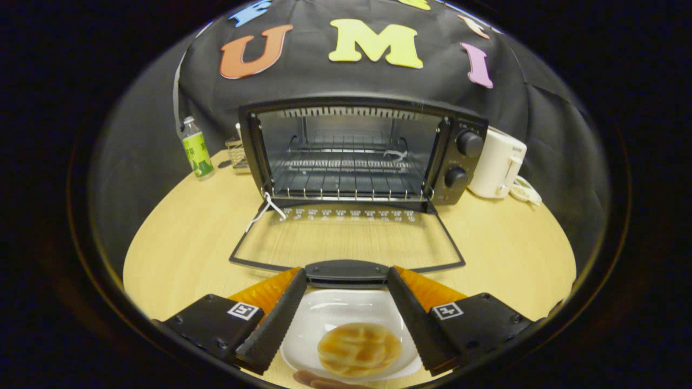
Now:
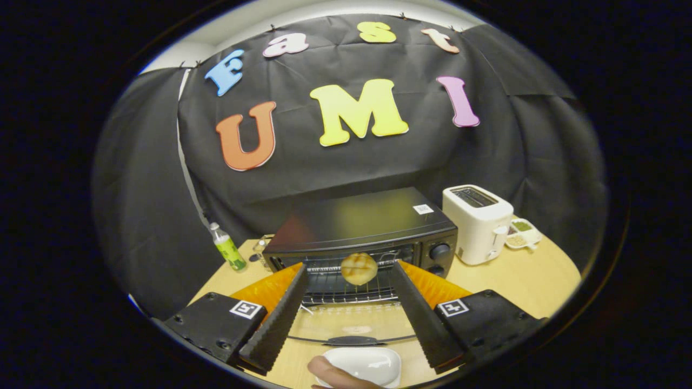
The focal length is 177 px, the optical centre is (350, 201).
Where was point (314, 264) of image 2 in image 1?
[299, 156]
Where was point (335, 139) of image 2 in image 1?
[345, 56]
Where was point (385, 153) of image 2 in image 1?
[394, 78]
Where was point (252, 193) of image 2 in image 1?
[238, 101]
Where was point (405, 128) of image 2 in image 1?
[420, 65]
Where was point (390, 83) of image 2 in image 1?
[414, 32]
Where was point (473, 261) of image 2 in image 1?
[483, 193]
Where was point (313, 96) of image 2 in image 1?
[333, 24]
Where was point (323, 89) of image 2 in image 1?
[345, 21]
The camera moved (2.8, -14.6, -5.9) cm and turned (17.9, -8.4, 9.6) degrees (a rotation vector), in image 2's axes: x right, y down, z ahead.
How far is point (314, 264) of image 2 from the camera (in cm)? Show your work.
Match in image 1: (299, 156)
Lens distortion: too large to triangulate
Depth by eye: about 39.9 cm
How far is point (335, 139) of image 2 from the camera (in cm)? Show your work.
Match in image 1: (345, 56)
Lens distortion: too large to triangulate
Depth by eye: about 61.4 cm
